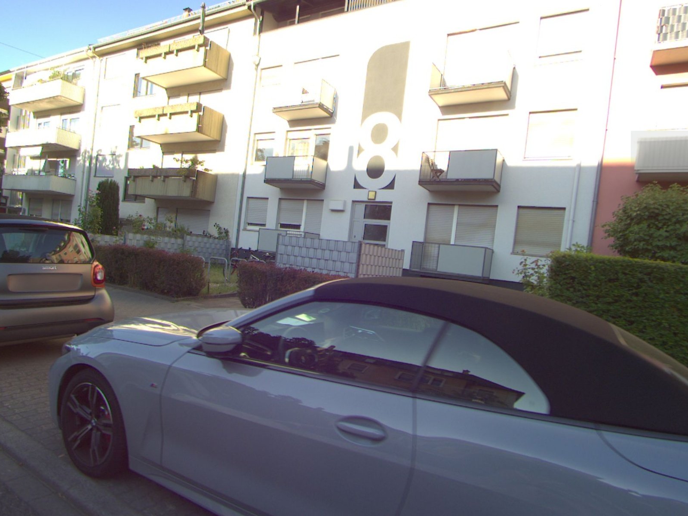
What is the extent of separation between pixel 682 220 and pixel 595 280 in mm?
5213

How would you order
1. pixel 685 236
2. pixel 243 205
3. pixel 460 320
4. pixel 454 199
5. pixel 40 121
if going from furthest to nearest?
pixel 40 121 → pixel 243 205 → pixel 454 199 → pixel 685 236 → pixel 460 320

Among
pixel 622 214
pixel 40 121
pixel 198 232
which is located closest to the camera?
pixel 622 214

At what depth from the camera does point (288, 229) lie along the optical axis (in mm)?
17710

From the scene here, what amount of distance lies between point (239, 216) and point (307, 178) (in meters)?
3.78

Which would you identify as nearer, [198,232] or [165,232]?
[165,232]

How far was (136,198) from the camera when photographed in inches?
899

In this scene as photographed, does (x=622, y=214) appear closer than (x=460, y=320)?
No

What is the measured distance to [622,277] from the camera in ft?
16.9

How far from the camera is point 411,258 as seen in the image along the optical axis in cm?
1468

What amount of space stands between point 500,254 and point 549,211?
179 centimetres

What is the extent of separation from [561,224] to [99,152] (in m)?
24.6

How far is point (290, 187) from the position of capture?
17.0 m

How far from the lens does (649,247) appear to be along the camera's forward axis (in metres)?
9.02

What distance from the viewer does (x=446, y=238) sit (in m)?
14.3

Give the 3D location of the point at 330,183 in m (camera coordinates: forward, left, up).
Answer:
(16.58, 0.52, 2.79)

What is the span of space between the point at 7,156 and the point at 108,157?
12.3 metres

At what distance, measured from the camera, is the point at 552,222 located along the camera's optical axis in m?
12.7

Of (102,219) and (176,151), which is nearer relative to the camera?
(102,219)

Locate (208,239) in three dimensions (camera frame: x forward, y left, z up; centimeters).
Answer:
(1790, 578, 77)

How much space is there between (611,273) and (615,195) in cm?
808

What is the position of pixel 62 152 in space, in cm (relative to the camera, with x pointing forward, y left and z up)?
(2674, 1804, 650)

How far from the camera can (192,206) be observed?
67.2 ft
